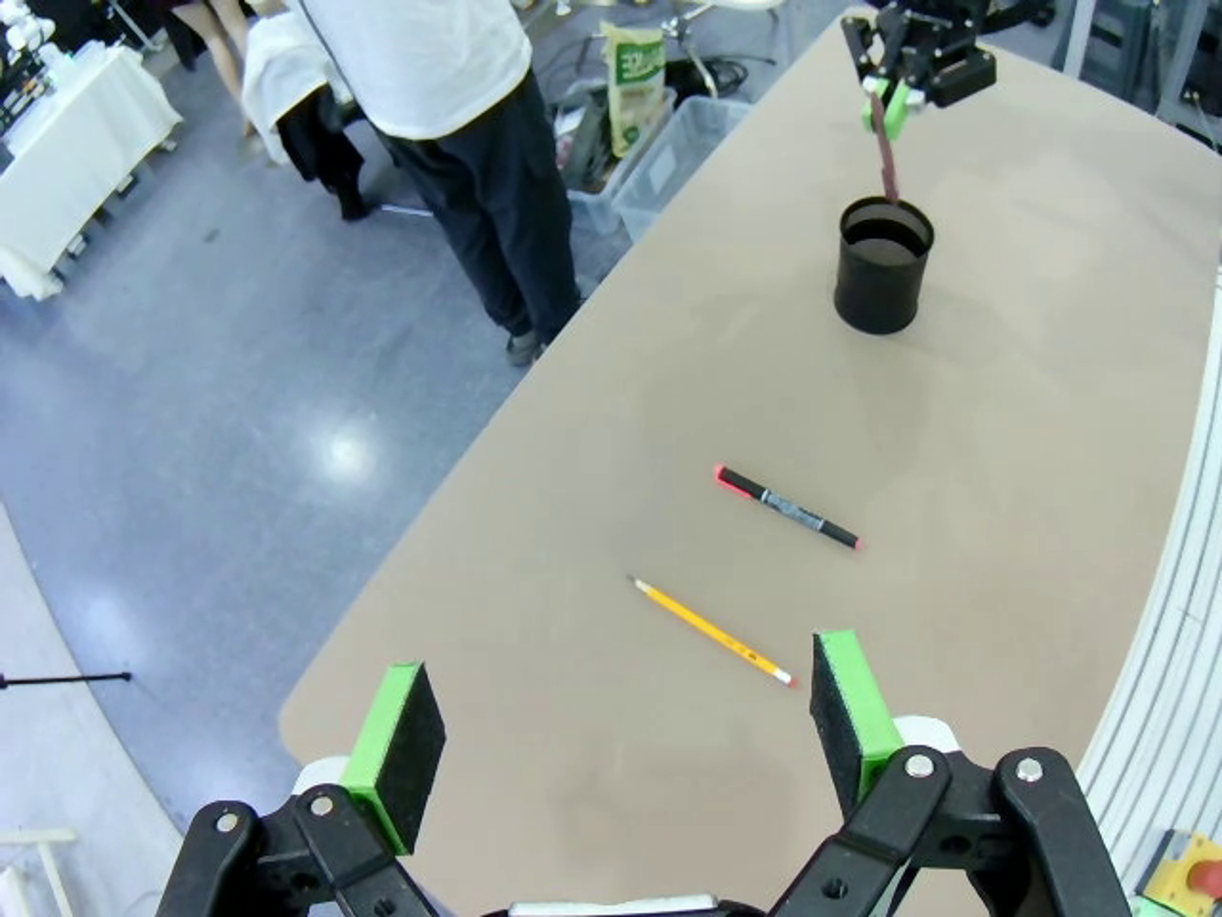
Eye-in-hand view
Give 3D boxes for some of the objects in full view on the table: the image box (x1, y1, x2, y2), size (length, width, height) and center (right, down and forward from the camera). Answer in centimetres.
- black cup: [834, 197, 934, 334], [9.4, 8.1, 9.7], [24.3, -17.0, 57.7] cm

